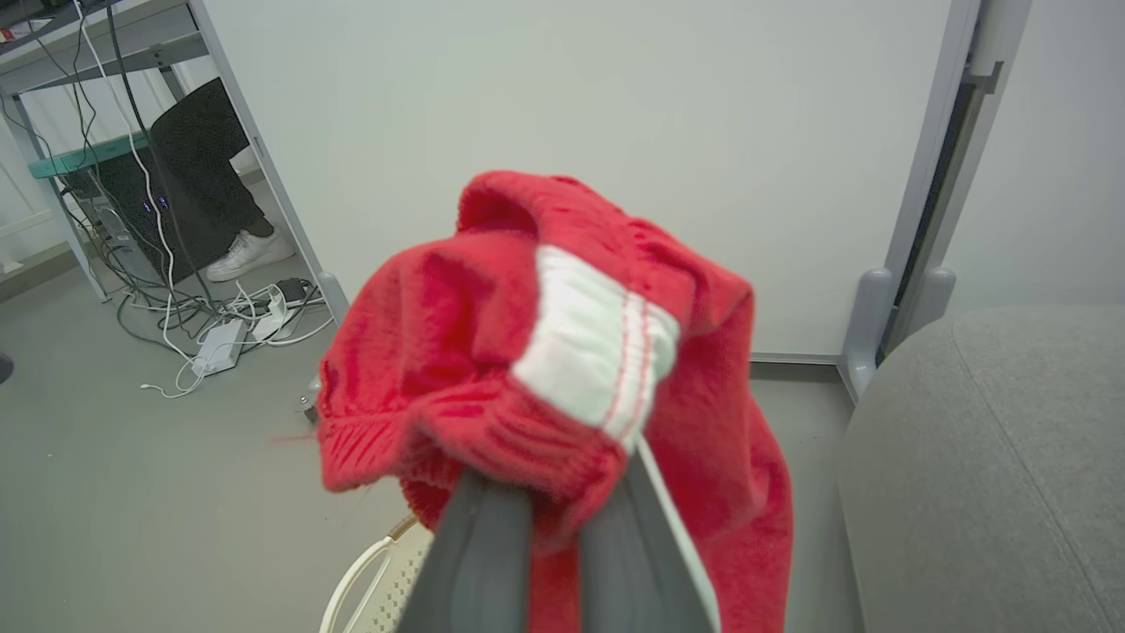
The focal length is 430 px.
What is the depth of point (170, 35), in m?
0.734
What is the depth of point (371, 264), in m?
0.815
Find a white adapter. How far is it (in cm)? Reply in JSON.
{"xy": [221, 345], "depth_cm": 107.9}
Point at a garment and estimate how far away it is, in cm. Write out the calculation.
Location: (197, 133)
Edges: (179, 102), (237, 231)
Size in the image = √((237 − 179)² + (231 − 102)²) = 141 px
True size ≈ 44.4 cm
Distance from the camera = focal length × true size / size in the image = 430 × 44.4 / 141 = 135.4 cm
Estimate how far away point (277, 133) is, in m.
0.697
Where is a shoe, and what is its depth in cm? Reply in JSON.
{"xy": [256, 251], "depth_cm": 154.3}
